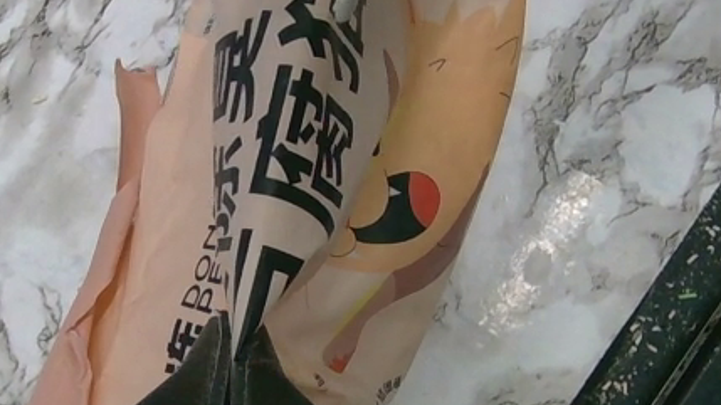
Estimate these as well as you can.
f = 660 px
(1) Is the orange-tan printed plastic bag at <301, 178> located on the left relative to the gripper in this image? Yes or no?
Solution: No.
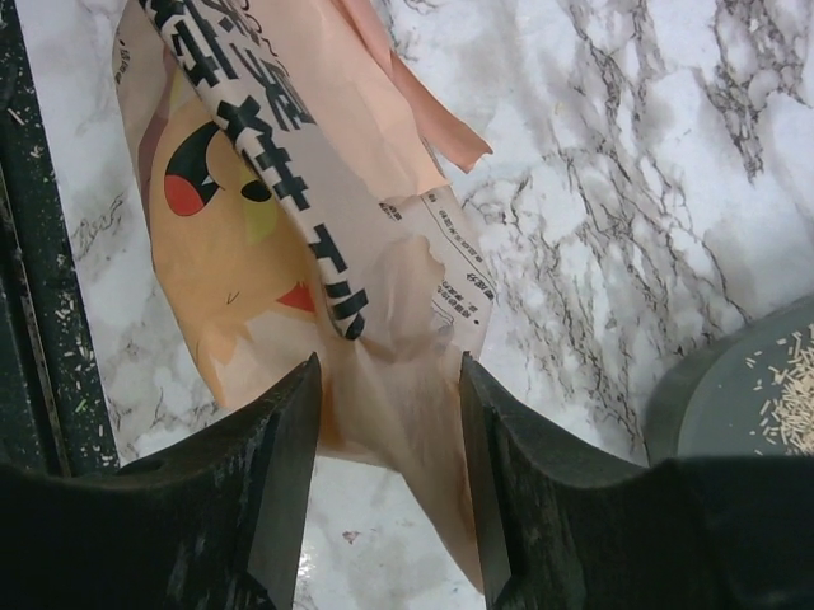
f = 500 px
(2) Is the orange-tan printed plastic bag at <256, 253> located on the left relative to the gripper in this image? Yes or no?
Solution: Yes.
